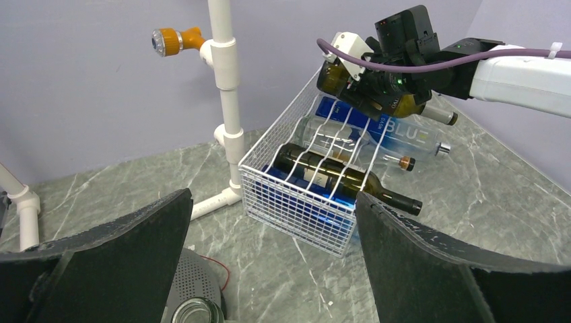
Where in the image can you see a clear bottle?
(330, 138)

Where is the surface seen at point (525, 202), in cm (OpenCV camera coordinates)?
(51.0, 8.2, 60.9)

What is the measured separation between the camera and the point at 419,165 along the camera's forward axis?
677mm

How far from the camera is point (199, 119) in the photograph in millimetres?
670

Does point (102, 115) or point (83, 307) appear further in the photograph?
point (102, 115)

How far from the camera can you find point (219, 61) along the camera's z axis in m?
0.380

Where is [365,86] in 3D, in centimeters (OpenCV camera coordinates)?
(14.8, -14.0, 52.9)

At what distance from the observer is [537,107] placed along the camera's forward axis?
320mm

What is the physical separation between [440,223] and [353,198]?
0.683 feet

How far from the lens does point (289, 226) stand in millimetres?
523

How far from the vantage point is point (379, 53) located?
0.476m

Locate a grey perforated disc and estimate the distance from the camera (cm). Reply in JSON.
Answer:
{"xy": [192, 286], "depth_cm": 41.2}

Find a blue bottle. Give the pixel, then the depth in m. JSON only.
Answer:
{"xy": [404, 134], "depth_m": 0.646}

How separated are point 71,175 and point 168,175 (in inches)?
8.58

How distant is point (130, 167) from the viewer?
654mm

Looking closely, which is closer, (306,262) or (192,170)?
(306,262)

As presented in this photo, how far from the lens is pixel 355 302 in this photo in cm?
46.5

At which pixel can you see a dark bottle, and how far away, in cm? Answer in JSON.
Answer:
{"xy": [337, 178], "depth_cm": 53.2}

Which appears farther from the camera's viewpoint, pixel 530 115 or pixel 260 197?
pixel 530 115

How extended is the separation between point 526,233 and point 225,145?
59.6 centimetres

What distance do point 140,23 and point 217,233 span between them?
0.398m
